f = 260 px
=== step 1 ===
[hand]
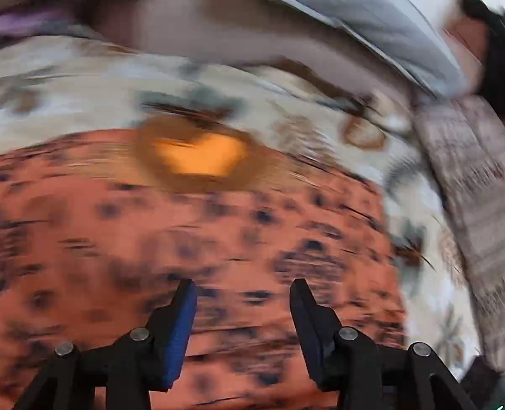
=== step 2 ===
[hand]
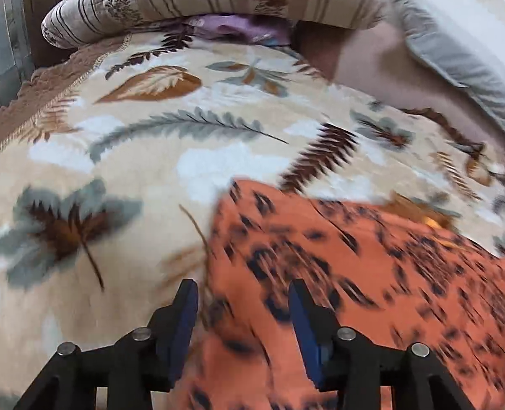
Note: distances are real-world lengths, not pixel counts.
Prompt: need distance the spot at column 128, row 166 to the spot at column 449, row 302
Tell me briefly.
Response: ~38.3 centimetres

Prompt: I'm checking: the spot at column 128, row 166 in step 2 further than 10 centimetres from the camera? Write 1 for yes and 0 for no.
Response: 1

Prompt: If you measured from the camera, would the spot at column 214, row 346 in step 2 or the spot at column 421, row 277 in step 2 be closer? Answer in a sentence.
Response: I'd say the spot at column 214, row 346 in step 2.

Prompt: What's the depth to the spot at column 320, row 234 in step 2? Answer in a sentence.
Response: That's 22.7 centimetres.

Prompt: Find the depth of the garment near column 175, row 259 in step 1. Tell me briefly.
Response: About 20.1 centimetres.

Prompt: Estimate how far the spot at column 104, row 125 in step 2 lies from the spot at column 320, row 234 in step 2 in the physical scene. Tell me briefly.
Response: Approximately 29.8 centimetres.

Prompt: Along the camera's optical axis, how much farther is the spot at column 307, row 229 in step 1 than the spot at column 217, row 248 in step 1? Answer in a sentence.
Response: That's about 5.2 centimetres.

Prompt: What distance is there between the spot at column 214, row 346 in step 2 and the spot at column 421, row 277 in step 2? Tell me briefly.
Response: About 21.4 centimetres, straight-line.

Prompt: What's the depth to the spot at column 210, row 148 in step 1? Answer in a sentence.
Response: That's 27.8 centimetres.

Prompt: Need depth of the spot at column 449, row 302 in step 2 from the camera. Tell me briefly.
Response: Looks like 20.5 centimetres.

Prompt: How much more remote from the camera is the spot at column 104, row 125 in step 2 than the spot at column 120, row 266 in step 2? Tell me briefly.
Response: About 10.7 centimetres.

